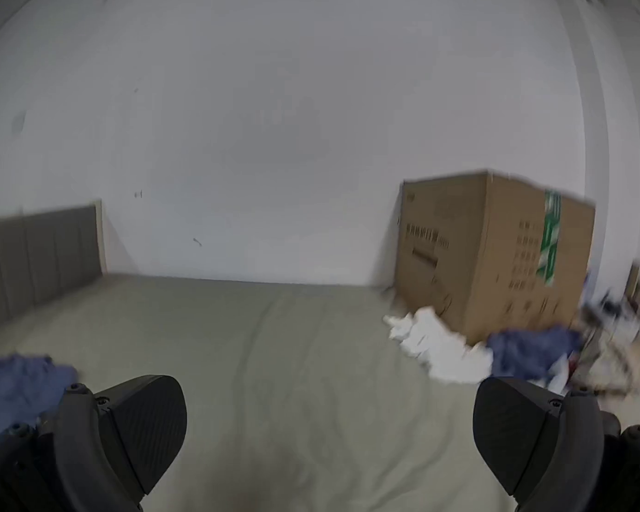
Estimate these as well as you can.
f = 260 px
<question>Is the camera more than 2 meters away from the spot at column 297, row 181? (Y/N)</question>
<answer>N</answer>
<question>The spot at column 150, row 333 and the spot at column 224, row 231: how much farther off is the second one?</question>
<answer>0.500 meters</answer>
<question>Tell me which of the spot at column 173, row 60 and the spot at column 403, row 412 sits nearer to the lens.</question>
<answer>The spot at column 403, row 412</answer>
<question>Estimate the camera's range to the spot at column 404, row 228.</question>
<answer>1.040 meters</answer>
